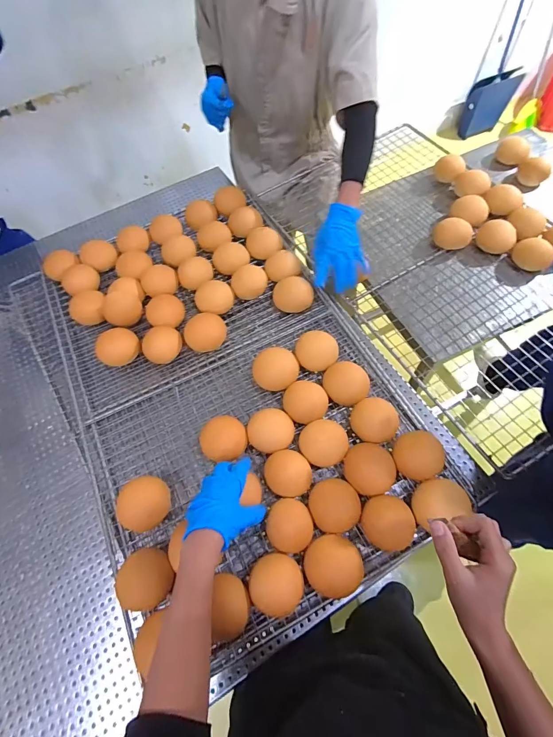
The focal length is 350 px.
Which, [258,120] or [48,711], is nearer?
[48,711]

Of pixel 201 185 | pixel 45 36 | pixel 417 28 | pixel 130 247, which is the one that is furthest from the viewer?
pixel 417 28

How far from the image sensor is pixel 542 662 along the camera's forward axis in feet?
4.407

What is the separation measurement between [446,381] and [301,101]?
75.3cm

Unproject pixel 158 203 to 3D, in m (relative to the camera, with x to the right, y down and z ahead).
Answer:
(-0.361, -0.503, 1.075)

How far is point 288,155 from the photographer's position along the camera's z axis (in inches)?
39.70

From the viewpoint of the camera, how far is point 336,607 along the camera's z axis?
0.514m

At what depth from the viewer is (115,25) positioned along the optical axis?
1216mm

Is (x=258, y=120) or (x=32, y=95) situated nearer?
(x=258, y=120)

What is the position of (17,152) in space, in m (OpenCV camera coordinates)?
(-0.945, -0.790, 1.285)

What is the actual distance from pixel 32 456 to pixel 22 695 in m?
0.347

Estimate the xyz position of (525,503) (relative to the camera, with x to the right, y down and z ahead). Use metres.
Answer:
(0.453, 0.245, 0.638)

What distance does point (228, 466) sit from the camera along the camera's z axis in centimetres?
52.6

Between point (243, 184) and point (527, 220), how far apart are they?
0.815m

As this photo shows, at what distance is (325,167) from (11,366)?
94.1 centimetres

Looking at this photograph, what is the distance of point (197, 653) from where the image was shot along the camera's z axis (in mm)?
376

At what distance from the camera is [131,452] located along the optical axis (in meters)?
0.630

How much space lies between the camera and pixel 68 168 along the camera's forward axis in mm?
1427

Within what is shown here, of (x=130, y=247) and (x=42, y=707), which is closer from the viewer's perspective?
(x=42, y=707)

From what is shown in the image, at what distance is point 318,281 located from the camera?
74.5 cm

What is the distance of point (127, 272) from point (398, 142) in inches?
32.31

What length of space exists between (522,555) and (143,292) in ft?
5.598

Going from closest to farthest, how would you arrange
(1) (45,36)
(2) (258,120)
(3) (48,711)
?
(3) (48,711), (2) (258,120), (1) (45,36)
